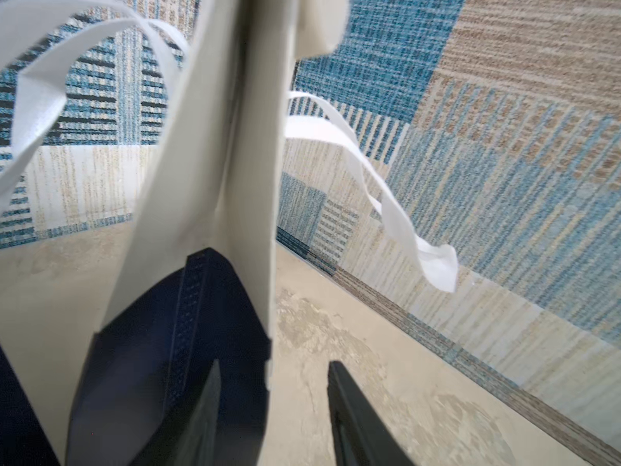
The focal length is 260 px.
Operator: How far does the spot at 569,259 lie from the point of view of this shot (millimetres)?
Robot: 357
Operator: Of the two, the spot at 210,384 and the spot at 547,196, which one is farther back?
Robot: spot at 547,196
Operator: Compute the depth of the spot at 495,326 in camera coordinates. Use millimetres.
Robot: 415
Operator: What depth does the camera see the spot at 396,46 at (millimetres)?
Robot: 393
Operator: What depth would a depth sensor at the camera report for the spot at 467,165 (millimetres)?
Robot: 387
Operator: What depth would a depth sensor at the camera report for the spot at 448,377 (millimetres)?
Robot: 355
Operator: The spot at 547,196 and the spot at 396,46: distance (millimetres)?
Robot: 268
